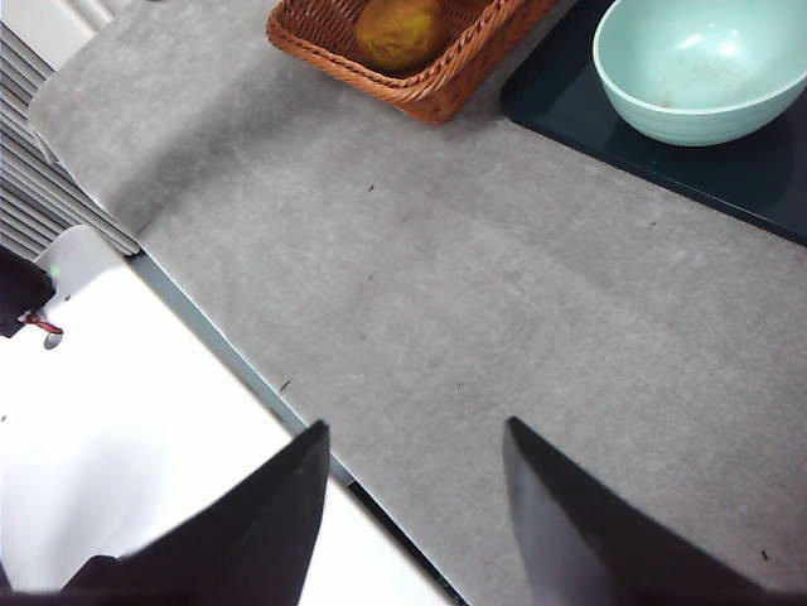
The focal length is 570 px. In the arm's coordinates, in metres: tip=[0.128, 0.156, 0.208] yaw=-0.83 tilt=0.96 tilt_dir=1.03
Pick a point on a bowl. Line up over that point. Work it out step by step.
Bowl: at (700, 65)
Where the gripper would land: (559, 552)
Gap right in the picture ≈ 0.126 m
Gap up in the picture ≈ 0.282 m
Picture right, in the arm's axes = (cos(yaw), sin(yaw)) = (cos(-0.83), sin(-0.83)) = (0.675, -0.738)
Picture up, in the arm's axes = (-sin(yaw), cos(yaw)) = (0.738, 0.675)
Move = gap right × picture right + gap up × picture up = 0.126 × (0.675, -0.738) + 0.282 × (0.738, 0.675) = (0.293, 0.097) m
Goal = tip + move = (0.128, 0.156) + (0.293, 0.097) = (0.421, 0.253) m
Distance to move = √(0.293² + 0.097²) = 0.309 m
Lined up before the move (within 0.02 m)? 0.309 ≥ 0.02, so no
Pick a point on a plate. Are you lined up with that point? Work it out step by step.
Plate: at (757, 171)
Where the gripper would land: (559, 552)
Gap right in the picture ≈ 0.136 m
Gap up in the picture ≈ 0.195 m
Picture right, in the arm's axes = (cos(yaw), sin(yaw)) = (cos(-0.83), sin(-0.83)) = (0.675, -0.738)
Picture up, in the arm's axes = (-sin(yaw), cos(yaw)) = (0.738, 0.675)
Move = gap right × picture right + gap up × picture up = 0.136 × (0.675, -0.738) + 0.195 × (0.738, 0.675) = (0.236, 0.031) m
Goal = tip + move = (0.128, 0.156) + (0.236, 0.031) = (0.364, 0.187) m
Distance to move = √(0.236² + 0.031²) = 0.238 m
Lined up (within 0.02 m)? 0.238 ≥ 0.02, so no
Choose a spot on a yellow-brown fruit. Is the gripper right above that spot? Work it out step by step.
Yellow-brown fruit: at (401, 30)
Where the gripper would land: (559, 552)
Gap right in the picture ≈ -0.065 m
Gap up in the picture ≈ 0.352 m
Picture right, in the arm's axes = (cos(yaw), sin(yaw)) = (cos(-0.83), sin(-0.83)) = (0.675, -0.738)
Picture up, in the arm's axes = (-sin(yaw), cos(yaw)) = (0.738, 0.675)
Move = gap right × picture right + gap up × picture up = -0.065 × (0.675, -0.738) + 0.352 × (0.738, 0.675) = (0.216, 0.286) m
Goal = tip + move = (0.128, 0.156) + (0.216, 0.286) = (0.344, 0.442) m
Distance to move = √(0.216² + 0.286²) = 0.358 m
Lined up (within 0.02 m)? 0.358 ≥ 0.02, so no
